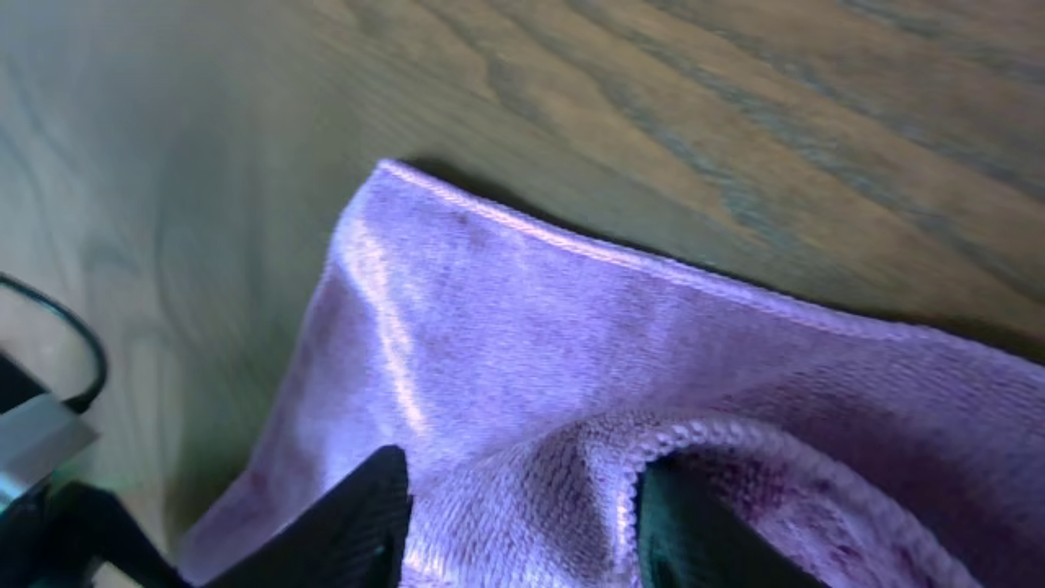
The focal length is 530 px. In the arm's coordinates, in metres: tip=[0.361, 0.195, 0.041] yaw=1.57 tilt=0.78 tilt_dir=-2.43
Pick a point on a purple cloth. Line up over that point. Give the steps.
Purple cloth: at (524, 350)
Where the gripper would land: (626, 448)
Offset right in the picture ≈ -0.031 m
Offset up in the picture ≈ 0.026 m
Picture right, in the arm's axes = (cos(yaw), sin(yaw)) = (cos(1.57), sin(1.57)) = (0.001, 1.000)
Picture up, in the arm's axes = (-sin(yaw), cos(yaw)) = (-1.000, 0.001)
Move = offset right * picture right + offset up * picture up = -0.031 * (0.001, 1.000) + 0.026 * (-1.000, 0.001) = (-0.026, -0.031) m
Target = tip + move = (0.361, 0.195) + (-0.026, -0.031) = (0.335, 0.164) m
Distance to move = sqrt((-0.026)^2 + (-0.031)^2) = 0.040 m
Lined up before moving (within 0.02 m)? 0.040 >= 0.02, so no
